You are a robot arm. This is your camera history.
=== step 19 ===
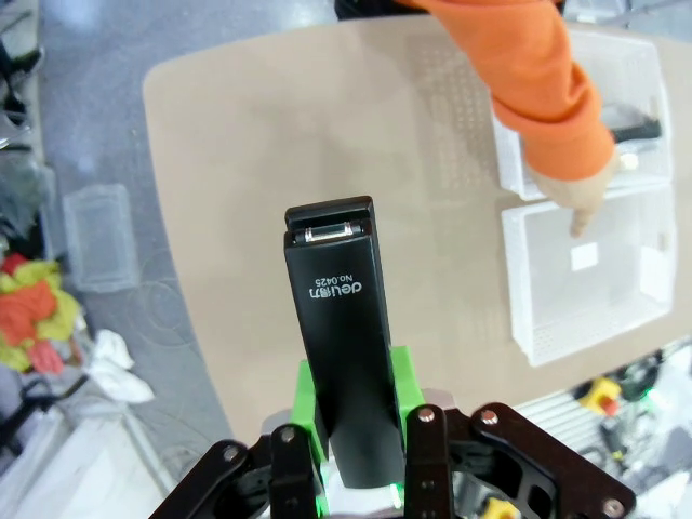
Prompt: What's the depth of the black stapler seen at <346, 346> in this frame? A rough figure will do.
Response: Roughly 12 cm.

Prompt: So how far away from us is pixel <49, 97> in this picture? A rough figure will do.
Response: Roughly 116 cm.

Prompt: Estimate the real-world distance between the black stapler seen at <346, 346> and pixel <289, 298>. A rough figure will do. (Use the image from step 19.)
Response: Roughly 39 cm.

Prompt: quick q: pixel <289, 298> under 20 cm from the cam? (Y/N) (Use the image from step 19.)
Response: N.

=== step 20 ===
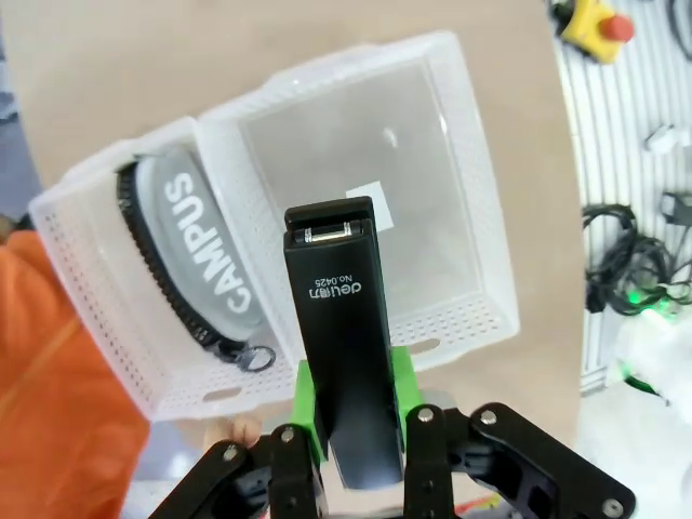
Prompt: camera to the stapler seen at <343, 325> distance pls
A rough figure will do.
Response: Roughly 12 cm.

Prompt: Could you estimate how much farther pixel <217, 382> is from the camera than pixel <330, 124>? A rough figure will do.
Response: Roughly 8 cm.

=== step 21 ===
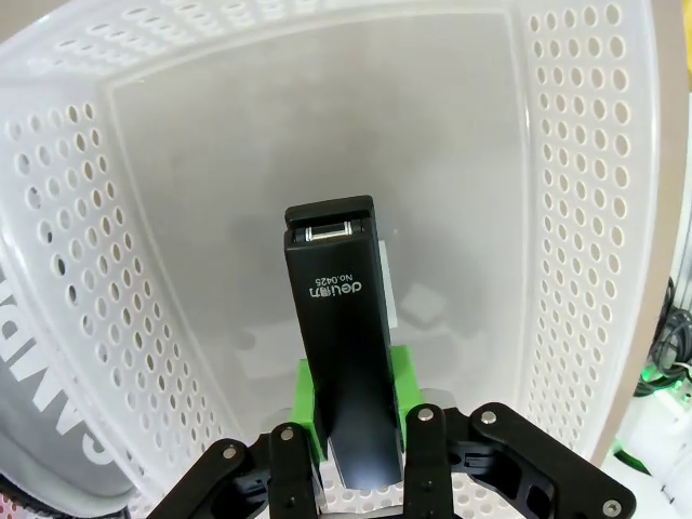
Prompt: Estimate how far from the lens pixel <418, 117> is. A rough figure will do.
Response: Roughly 16 cm.

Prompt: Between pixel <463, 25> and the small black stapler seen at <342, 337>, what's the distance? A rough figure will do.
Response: Roughly 14 cm.

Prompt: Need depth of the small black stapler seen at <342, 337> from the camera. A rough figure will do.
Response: Roughly 12 cm.

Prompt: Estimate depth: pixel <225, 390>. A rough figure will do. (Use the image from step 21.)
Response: Roughly 21 cm.

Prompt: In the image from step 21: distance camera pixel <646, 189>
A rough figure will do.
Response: Roughly 11 cm.

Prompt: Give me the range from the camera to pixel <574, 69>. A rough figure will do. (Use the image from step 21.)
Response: Roughly 12 cm.

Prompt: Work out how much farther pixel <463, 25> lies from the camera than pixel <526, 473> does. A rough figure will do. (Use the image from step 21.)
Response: Roughly 6 cm.

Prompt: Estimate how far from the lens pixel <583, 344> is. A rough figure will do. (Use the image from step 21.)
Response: Roughly 17 cm.

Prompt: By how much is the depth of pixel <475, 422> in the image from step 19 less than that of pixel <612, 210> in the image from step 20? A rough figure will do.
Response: 42 cm.

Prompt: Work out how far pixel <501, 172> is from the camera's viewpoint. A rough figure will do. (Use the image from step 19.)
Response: Roughly 48 cm.

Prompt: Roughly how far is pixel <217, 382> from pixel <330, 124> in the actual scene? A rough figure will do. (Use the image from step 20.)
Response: Roughly 31 cm.

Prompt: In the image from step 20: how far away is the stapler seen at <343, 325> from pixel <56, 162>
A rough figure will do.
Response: Roughly 44 cm.

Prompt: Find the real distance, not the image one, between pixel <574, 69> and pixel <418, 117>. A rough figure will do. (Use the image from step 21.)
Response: Roughly 7 cm.

